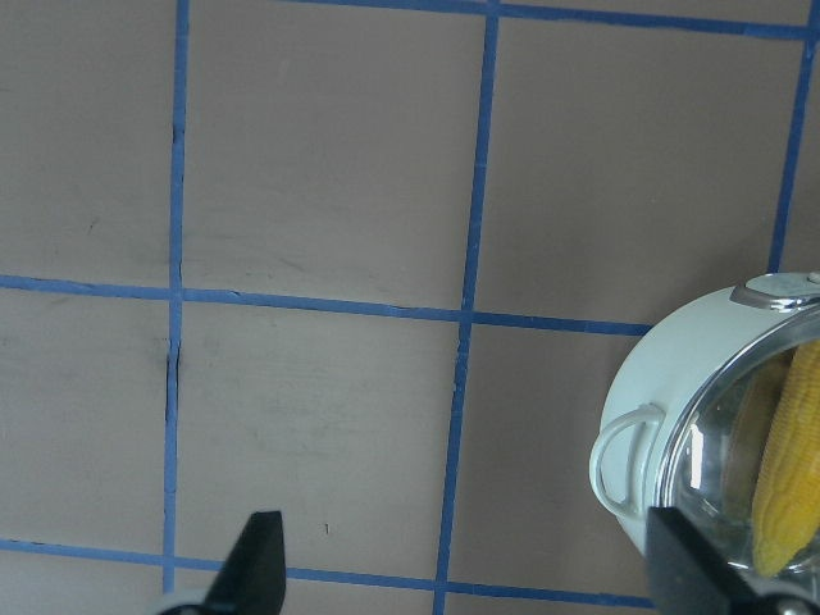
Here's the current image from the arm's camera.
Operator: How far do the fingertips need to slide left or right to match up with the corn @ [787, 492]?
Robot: right 0.245 m
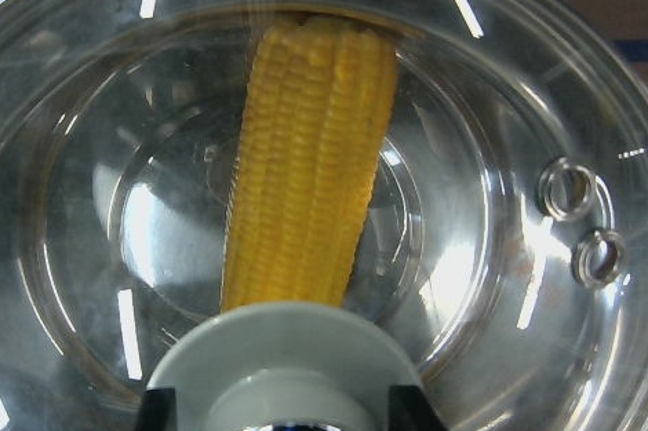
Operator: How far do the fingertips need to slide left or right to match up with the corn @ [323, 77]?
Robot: right 0.016 m
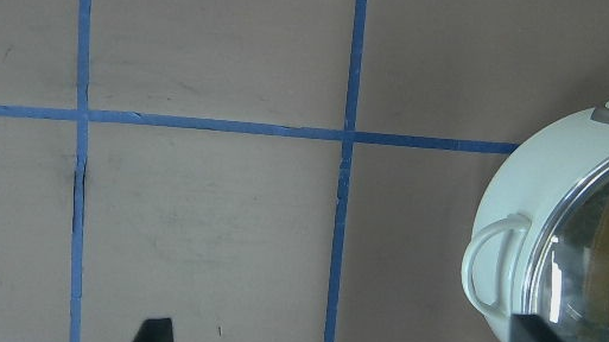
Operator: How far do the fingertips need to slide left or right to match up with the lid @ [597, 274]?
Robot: right 0.244 m
